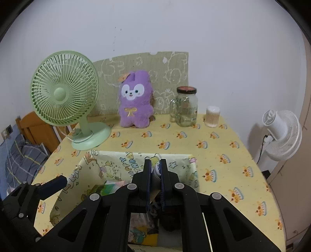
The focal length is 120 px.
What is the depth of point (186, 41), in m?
0.362
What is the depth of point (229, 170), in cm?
25.0
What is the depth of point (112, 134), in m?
0.429
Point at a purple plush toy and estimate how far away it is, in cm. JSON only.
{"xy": [135, 100], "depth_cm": 41.1}
